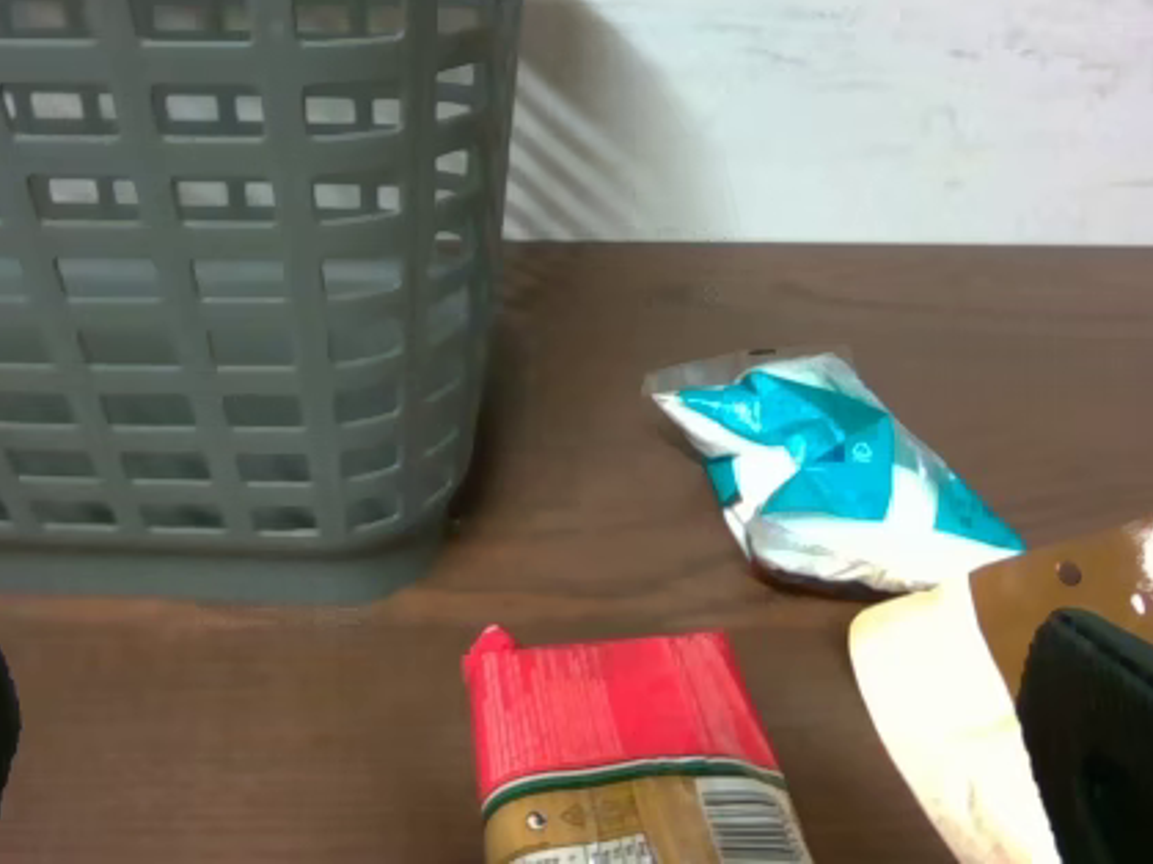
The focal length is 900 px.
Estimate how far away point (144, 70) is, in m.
0.203
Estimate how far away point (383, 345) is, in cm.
26.9
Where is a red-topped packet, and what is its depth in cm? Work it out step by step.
Pixel: (623, 758)
Endpoints: (477, 745), (766, 745)
Apparent size = 766 - 477 = 289 px
Actual size ≈ 8.2 cm
Depth = focal length · actual size / apparent size = 900 · 8.2 / 289 = 25.5 cm
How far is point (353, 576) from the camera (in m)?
0.316
